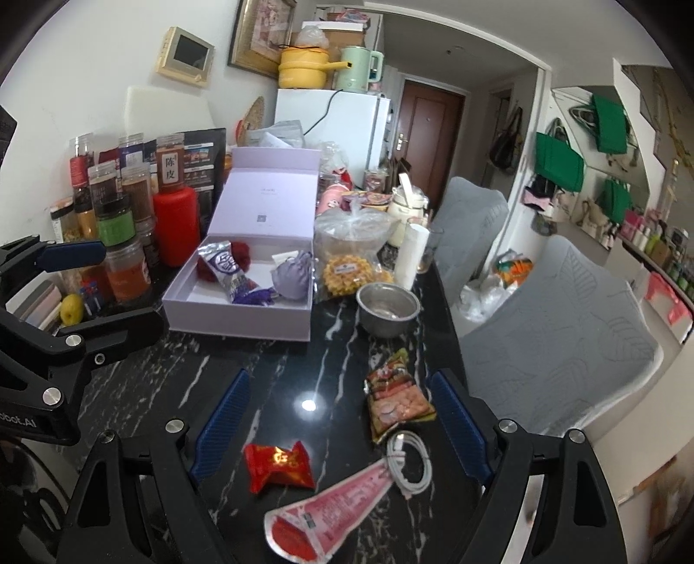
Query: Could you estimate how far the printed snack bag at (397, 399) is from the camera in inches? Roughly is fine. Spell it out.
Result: Eleven inches
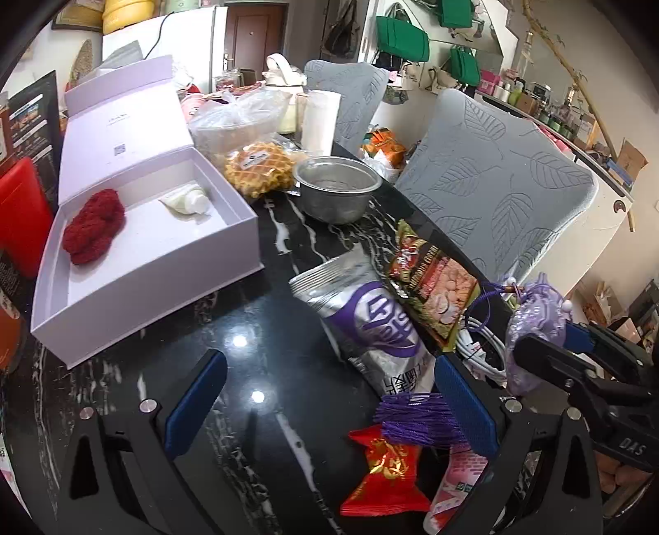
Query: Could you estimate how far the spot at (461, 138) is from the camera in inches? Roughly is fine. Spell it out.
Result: Eighteen inches
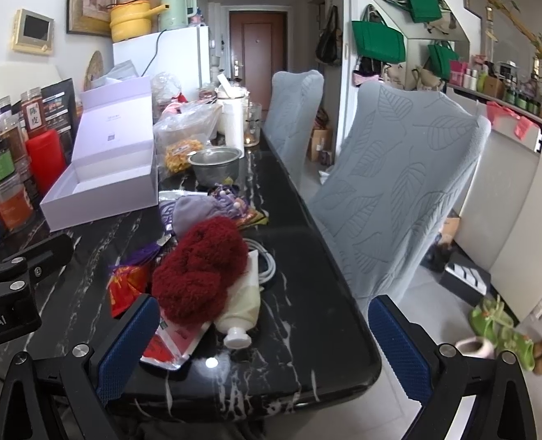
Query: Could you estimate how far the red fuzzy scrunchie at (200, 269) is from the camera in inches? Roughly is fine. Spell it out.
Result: Eight inches
